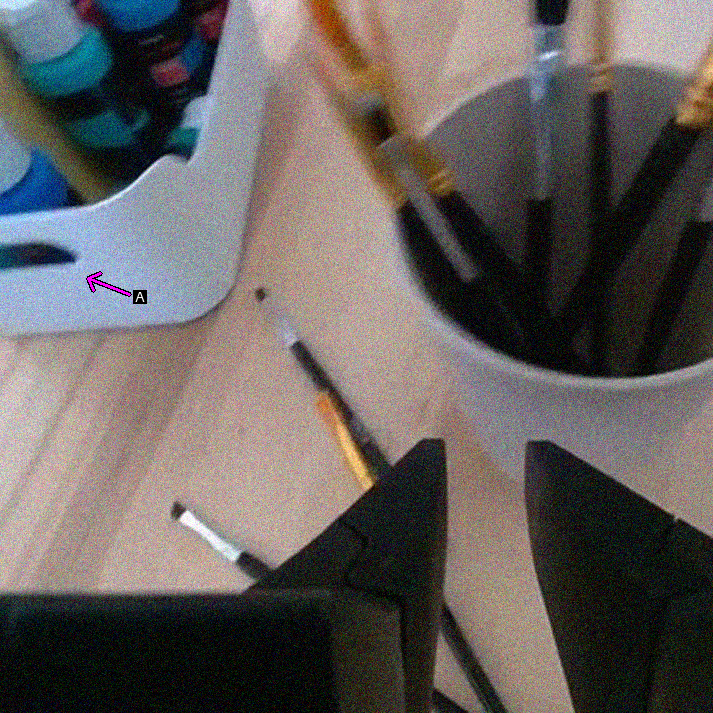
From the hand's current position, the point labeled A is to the left.
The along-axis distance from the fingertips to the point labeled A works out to 15 cm.
